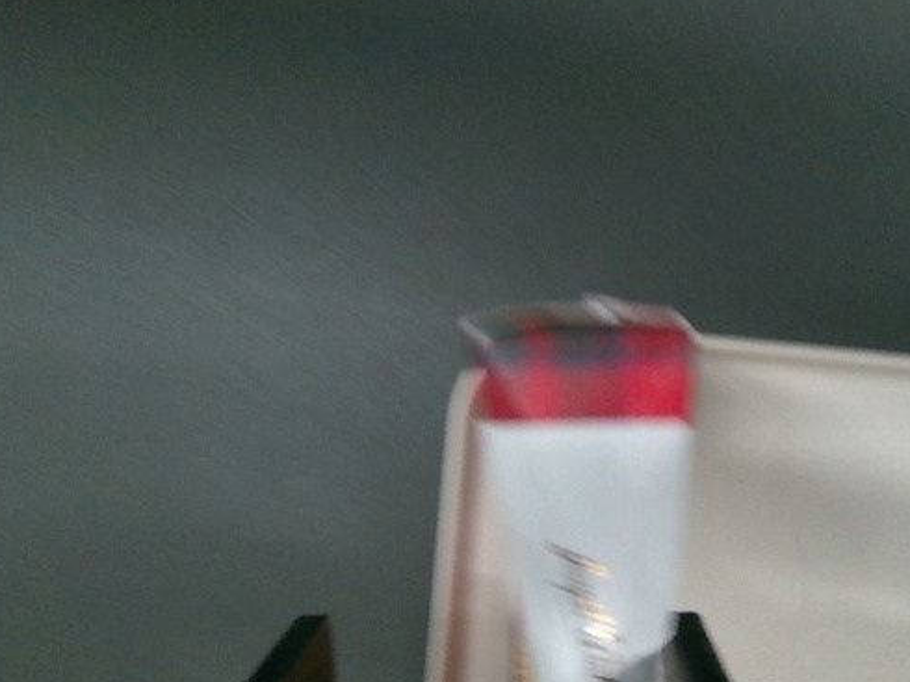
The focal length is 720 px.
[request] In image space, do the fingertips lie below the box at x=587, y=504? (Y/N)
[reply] Y
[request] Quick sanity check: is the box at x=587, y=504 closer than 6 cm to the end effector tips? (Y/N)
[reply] Y
